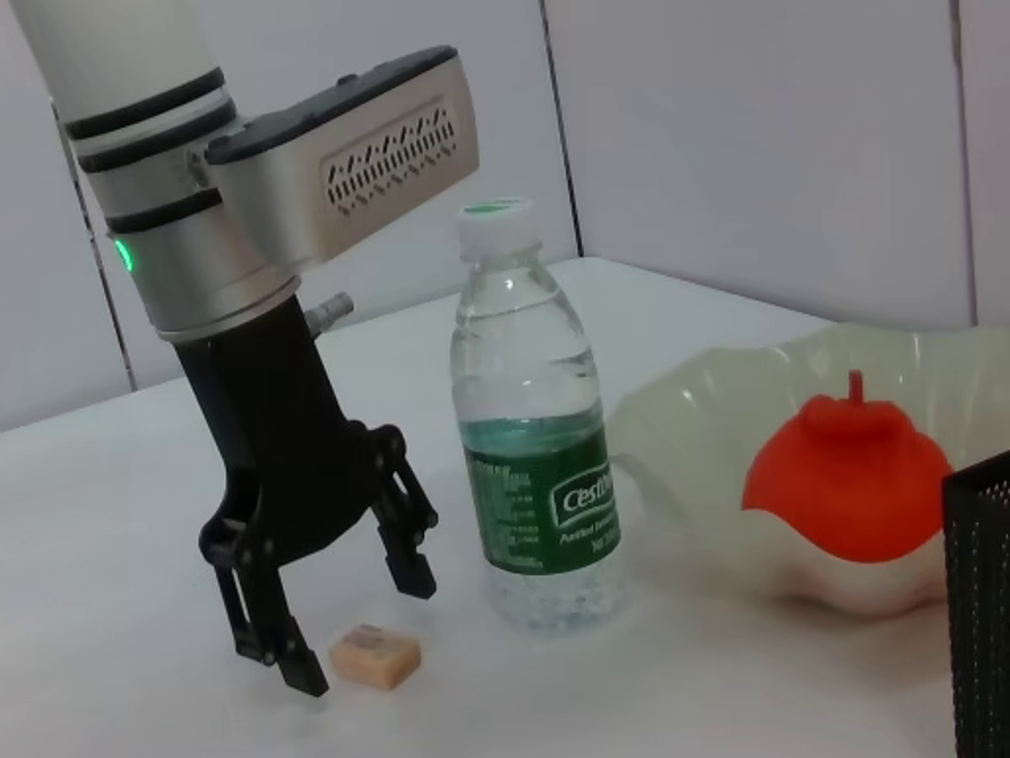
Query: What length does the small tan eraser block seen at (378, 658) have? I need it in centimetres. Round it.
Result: close to 3 centimetres
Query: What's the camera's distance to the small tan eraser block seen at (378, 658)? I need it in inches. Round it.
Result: About 19 inches.
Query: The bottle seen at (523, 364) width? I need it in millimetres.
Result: 57 millimetres wide.
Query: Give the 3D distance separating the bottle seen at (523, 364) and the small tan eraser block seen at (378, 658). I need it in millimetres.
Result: My estimate is 132 millimetres.
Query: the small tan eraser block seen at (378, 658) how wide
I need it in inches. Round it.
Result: Probably around 1 inch.
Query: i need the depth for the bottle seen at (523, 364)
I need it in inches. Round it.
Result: Maybe 18 inches.
